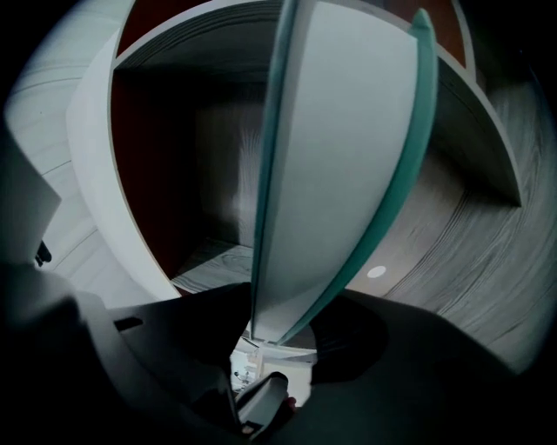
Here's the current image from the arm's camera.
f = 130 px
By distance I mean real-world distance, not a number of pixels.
A straight line from pixel (243,242) to pixel (234,262) would be 5 centimetres long.
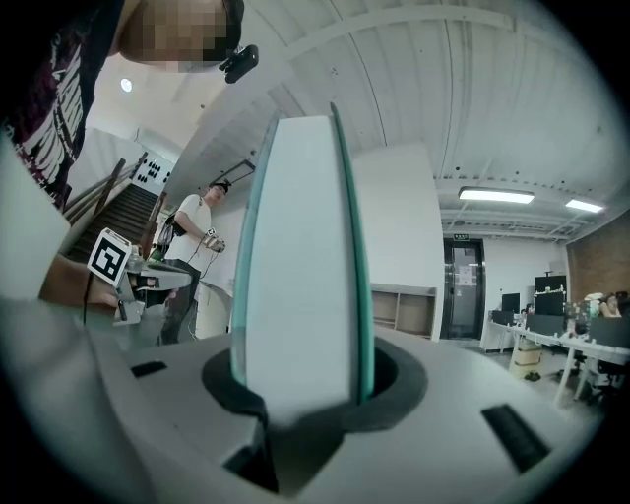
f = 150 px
A straight line from pixel (329,203) to pixel (397,296) would be 120 centimetres long.
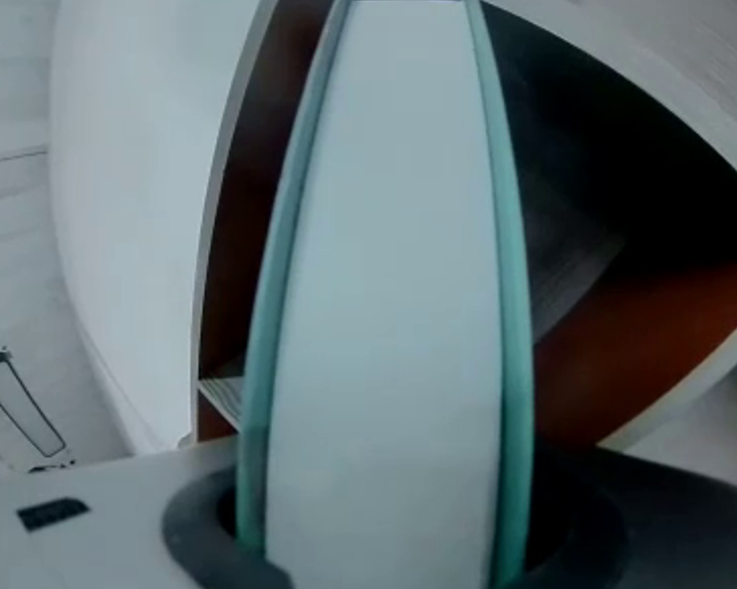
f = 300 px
A straight line from pixel (545,308) to pixel (428,146) would be 18 centimetres long.
